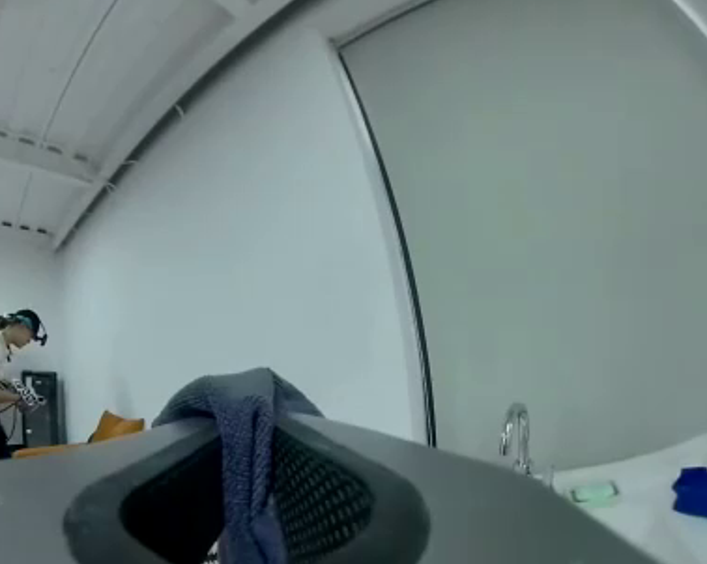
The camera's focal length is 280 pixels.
Operator: 4 meters: is point column 107, row 221 farther than that from the camera? True or false?
Robot: false
Operator: Give an estimate of the distance between point column 453, row 170 and point column 141, row 49. I need it in metres.
Robot: The Euclidean distance from point column 453, row 170 to point column 141, row 49 measures 1.74 meters.
Operator: Is point column 453, row 170 farther from the camera than point column 88, row 383, or is it the other way around?
Robot: Between point column 88, row 383 and point column 453, row 170, the one that lies farther from the camera is point column 88, row 383.
